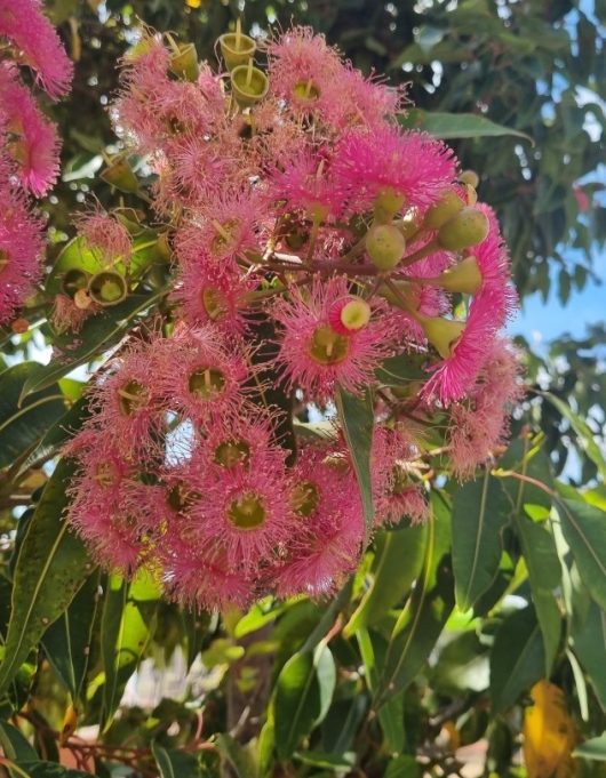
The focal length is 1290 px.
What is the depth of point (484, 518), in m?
0.46
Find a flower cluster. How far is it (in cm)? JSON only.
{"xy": [287, 325], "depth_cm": 33.8}
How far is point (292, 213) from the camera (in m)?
0.36
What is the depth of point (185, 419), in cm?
35.1
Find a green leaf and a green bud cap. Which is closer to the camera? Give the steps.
Green leaf: at (422, 610), depth ≈ 48.5 cm
Green bud cap: at (464, 230), depth ≈ 34.1 cm
Depths: 34.1 < 48.5
Closer: green bud cap
